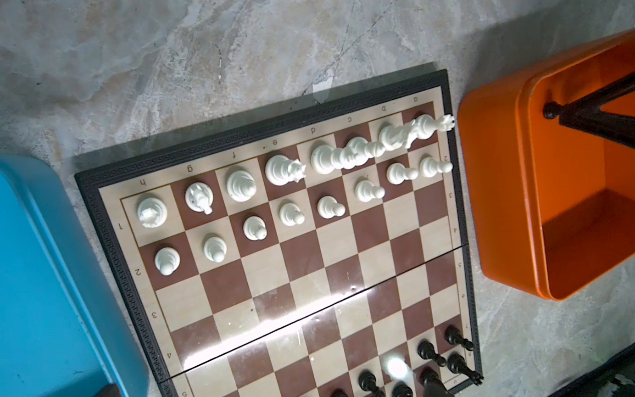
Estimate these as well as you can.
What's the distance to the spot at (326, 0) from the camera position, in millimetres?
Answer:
245 millimetres
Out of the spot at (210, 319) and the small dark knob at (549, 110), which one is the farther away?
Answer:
the small dark knob at (549, 110)
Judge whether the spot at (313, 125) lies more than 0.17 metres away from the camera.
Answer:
yes
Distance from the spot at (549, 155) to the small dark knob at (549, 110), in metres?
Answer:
0.043 metres
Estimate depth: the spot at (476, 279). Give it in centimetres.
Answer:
34.3 centimetres
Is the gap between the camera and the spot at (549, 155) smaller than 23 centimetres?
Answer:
no
